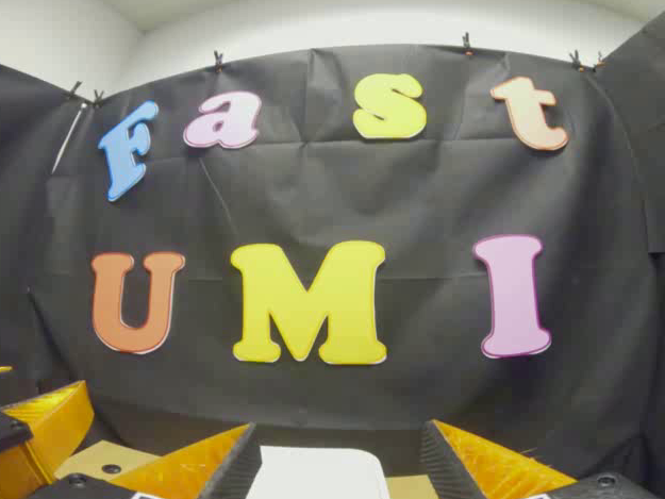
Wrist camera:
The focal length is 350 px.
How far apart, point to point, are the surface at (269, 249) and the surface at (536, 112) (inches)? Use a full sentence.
The Euclidean distance from the surface at (269, 249) to the surface at (536, 112) measures 32.1 inches.

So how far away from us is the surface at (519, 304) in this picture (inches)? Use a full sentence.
The camera is separated from the surface at (519, 304) by 25.4 inches.

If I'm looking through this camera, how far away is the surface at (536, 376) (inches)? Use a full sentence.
From the lens, the surface at (536, 376) is about 24.4 inches away.

